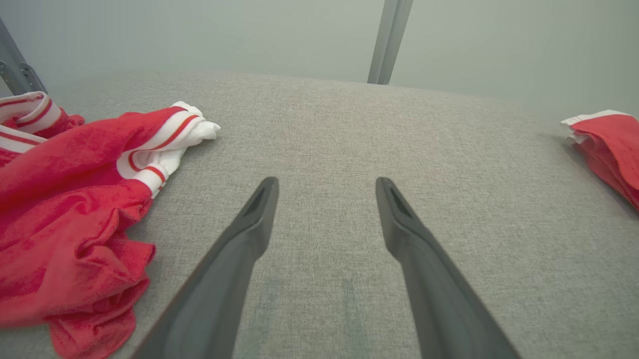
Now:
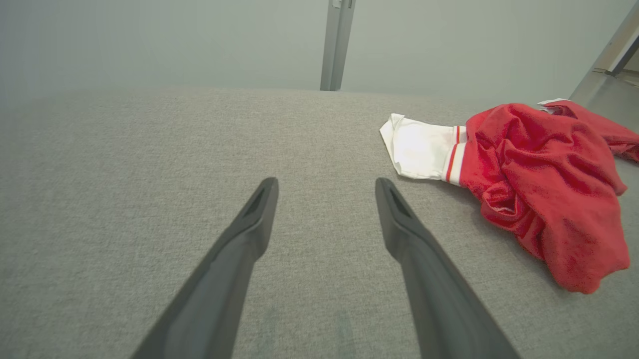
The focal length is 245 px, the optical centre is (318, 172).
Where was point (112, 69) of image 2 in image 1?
[161, 51]
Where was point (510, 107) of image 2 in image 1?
[630, 120]
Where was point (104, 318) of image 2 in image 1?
[139, 333]
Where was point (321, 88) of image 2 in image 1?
[369, 81]
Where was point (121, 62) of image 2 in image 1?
[170, 45]
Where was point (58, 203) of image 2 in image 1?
hidden
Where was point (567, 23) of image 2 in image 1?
out of view
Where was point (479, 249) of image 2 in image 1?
[582, 294]
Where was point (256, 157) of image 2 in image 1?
[311, 155]
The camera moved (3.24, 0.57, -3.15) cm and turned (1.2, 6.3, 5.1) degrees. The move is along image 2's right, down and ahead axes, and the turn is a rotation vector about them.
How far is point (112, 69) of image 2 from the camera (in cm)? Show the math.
Match in image 1: (161, 51)
Lens distortion: too large to triangulate
Estimated depth: about 57.6 cm
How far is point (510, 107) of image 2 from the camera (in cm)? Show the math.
Match in image 1: (630, 120)
Lens distortion: too large to triangulate
Estimated depth: about 23.0 cm
